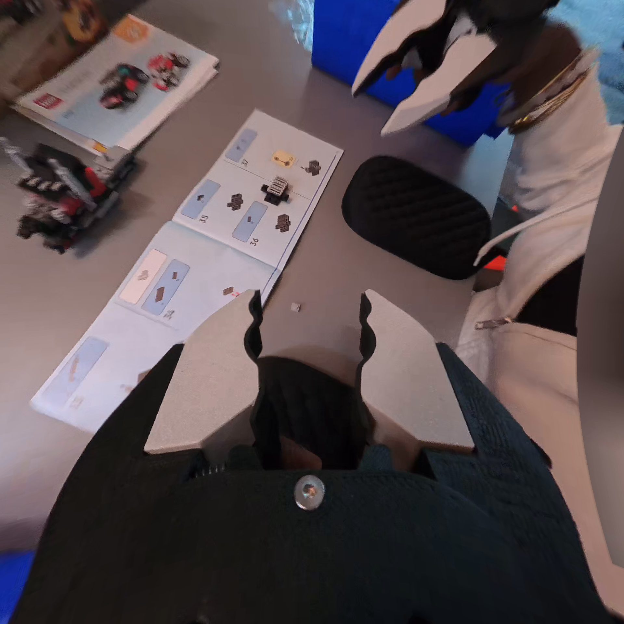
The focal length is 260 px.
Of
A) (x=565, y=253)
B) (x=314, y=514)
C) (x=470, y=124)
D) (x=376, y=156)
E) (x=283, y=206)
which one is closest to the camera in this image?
(x=314, y=514)

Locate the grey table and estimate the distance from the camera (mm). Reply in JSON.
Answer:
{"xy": [304, 101], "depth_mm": 358}

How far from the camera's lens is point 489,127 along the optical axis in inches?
13.80

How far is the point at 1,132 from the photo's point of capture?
0.886ft

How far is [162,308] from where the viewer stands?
24.4cm

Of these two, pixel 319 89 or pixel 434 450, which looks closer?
pixel 434 450

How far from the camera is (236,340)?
0.303 ft

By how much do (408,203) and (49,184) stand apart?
0.341m

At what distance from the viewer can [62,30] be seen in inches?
11.41

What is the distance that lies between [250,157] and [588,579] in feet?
1.230

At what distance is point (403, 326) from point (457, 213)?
0.289 meters

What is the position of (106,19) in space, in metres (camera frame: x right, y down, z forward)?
(-0.268, -0.382, 0.342)

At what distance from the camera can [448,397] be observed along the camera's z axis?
72 millimetres

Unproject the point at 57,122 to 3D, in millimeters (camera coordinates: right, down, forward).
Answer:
(-274, -204, 281)

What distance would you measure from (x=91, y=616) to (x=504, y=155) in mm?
555

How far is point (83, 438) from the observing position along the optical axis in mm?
205

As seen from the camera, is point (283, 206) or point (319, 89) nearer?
point (283, 206)

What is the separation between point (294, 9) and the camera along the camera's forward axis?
0.416 metres
